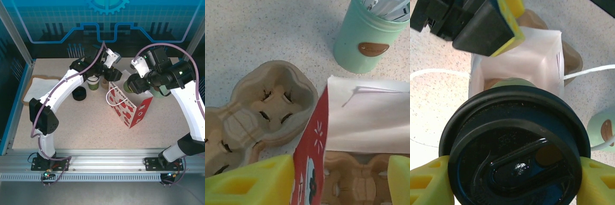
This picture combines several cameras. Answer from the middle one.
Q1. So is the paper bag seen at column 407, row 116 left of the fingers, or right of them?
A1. Right.

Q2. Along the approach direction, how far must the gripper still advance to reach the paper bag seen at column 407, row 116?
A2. 8.0 cm.

